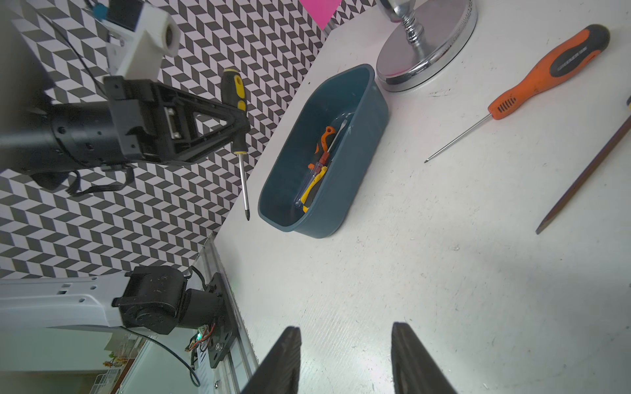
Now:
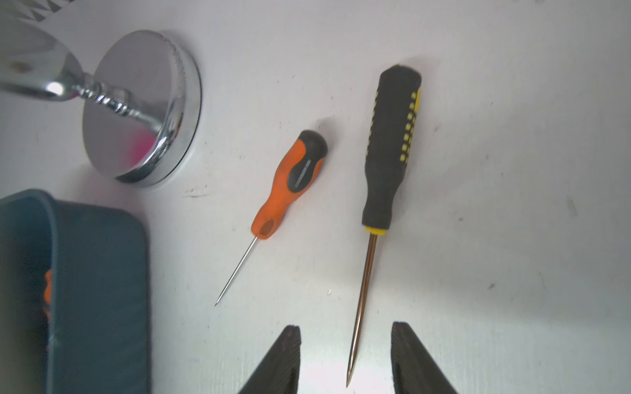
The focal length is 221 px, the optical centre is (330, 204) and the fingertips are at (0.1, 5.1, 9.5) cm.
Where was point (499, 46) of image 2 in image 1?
out of view
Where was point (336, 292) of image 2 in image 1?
[555, 165]
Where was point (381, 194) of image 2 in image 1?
out of view
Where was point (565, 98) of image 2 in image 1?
out of view
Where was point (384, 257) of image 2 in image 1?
out of view
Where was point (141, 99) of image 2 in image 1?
[425, 37]
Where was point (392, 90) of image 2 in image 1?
out of view
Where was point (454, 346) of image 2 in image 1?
out of view
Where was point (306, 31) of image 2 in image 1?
out of view
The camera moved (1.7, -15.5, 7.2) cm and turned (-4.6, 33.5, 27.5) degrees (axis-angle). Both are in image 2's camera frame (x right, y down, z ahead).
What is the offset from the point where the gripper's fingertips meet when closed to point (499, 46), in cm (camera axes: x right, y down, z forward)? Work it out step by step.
Same point in image 1: out of view, so can't triangulate
Depth ≈ 13.5 cm
Right of the camera ≈ 10.3 cm
Down from the camera ≈ -9.1 cm
Offset = (right, down, depth) - fingertips = (10.3, -9.1, 13.5) - (0.1, 5.1, 9.5) = (10.2, -14.2, 4.0) cm
Is that point where the fingertips would close? no
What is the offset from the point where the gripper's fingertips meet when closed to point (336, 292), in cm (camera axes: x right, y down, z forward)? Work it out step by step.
Same point in image 1: (555, 165)
Lens distortion: small
With the camera's turn undone = (555, 165) rotated by (4.6, -33.5, -27.5) degrees = (350, 110)
Disparity in y = 110 - 292 = -182 px
Pixels from centre = 110 - 204 = -94 px
Depth = (focal length * move down - pixels from centre * move ahead) / disparity = (221 * (-15.5) - (-94) * 7.2) / (-182) = (-3425.5 - (-676.8)) / (-182) = -2748.7 / (-182) = 15.1 cm
Right of the camera ≈ 0.4 cm
Down from the camera ≈ 5.6 cm
Offset = (right, down, depth) - fingertips = (0.4, 5.6, 15.1) - (0.1, 5.1, 9.5) = (0.3, 0.5, 5.6) cm
Is that point where the fingertips would close? no
